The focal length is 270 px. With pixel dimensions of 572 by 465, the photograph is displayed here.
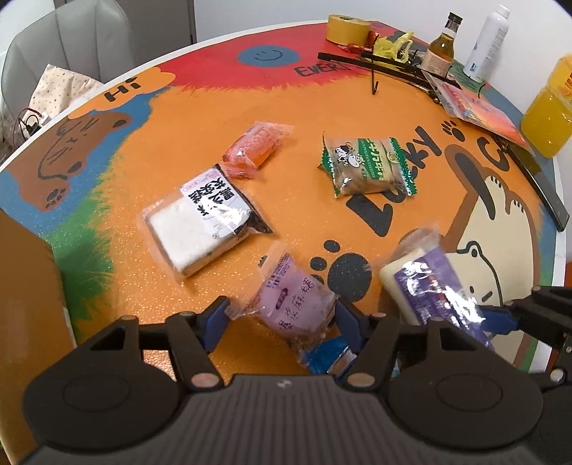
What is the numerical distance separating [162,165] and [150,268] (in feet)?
0.320

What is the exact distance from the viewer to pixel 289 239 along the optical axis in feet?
0.622

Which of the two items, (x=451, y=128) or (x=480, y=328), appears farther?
(x=451, y=128)

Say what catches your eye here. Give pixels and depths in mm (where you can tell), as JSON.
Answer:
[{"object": "flat cake pack", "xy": [205, 223], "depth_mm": 161}, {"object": "table", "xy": [171, 118], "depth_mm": 246}, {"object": "small wrapped bar", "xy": [256, 148], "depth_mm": 201}, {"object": "cardboard box", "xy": [25, 286]}, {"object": "mochi packet", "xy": [293, 304], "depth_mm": 138}, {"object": "cow-print cracker pack", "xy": [368, 166], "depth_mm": 202}]

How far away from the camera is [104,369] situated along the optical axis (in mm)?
54

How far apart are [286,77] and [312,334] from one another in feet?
0.997

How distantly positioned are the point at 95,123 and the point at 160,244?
22.7 centimetres

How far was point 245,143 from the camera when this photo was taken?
7.80 inches

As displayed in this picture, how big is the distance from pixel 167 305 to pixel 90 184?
14.8 centimetres

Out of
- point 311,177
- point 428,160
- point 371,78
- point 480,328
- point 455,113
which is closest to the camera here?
point 480,328

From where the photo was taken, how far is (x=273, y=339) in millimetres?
156

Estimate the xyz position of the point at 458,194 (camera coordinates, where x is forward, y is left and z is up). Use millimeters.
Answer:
(229, -181, 47)

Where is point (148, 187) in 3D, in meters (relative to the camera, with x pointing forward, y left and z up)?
(0.202, 0.114, 0.044)

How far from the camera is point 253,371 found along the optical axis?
14.6cm

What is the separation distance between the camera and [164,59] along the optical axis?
0.322 m

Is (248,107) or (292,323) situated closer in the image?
(292,323)

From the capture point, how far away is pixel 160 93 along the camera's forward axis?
271 mm

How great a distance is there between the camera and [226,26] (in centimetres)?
114.0
